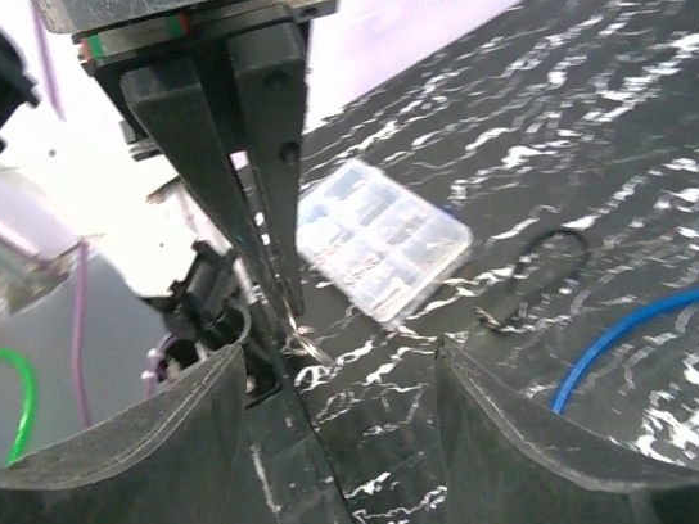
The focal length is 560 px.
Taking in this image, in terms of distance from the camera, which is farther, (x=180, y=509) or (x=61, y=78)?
(x=61, y=78)

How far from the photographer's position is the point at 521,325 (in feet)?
1.784

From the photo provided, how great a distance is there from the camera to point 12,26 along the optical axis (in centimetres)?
63.2

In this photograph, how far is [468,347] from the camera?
0.549 meters

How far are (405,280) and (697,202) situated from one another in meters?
0.302

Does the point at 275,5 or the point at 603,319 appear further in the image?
the point at 603,319

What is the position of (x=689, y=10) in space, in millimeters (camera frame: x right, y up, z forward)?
(432, 319, 715)

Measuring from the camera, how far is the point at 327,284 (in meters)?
0.651

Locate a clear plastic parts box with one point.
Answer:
[380,234]

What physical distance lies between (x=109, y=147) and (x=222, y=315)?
197mm

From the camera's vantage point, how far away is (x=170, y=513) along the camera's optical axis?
0.079m

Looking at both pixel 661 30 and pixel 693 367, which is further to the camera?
pixel 661 30

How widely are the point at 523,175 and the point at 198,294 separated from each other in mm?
389

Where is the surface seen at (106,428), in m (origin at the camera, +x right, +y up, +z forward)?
(-0.039, -0.026, 0.087)

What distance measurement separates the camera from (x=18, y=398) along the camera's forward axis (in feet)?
2.305

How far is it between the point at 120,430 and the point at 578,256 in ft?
1.818

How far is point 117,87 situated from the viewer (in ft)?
0.539

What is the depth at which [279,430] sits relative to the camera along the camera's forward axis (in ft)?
1.851
